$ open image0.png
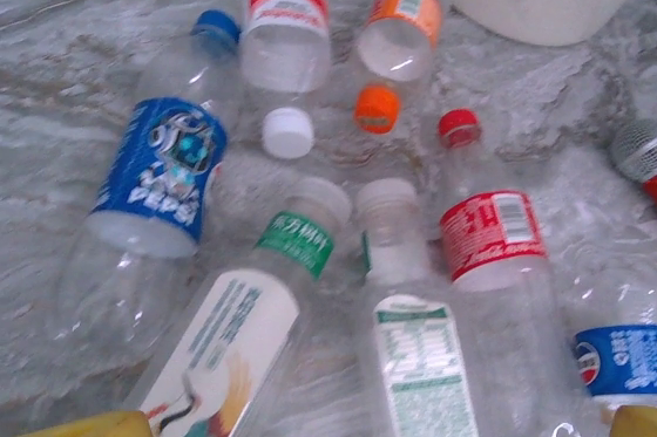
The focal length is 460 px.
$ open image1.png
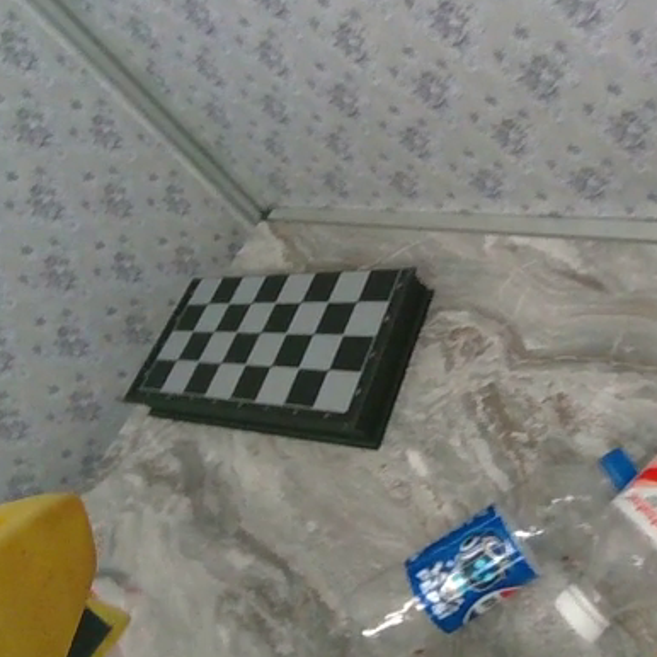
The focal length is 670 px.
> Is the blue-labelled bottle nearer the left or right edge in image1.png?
right
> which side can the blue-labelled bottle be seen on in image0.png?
left
